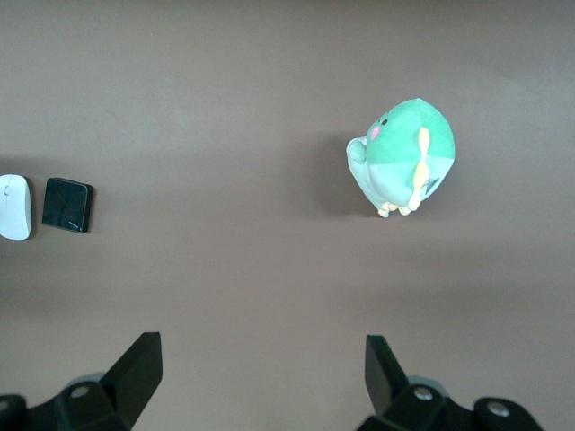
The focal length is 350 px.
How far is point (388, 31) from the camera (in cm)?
54.1
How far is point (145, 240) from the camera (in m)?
0.601
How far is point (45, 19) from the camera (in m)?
0.560
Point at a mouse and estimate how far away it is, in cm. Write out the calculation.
Position in the image: (15, 206)
Edge pixels: (16, 174), (16, 240)
Size in the image = 240 - 174 = 66 px
True size ≈ 11.4 cm
Distance from the camera = focal length · true size / size in the image = 350 · 11.4 / 66 = 60.5 cm
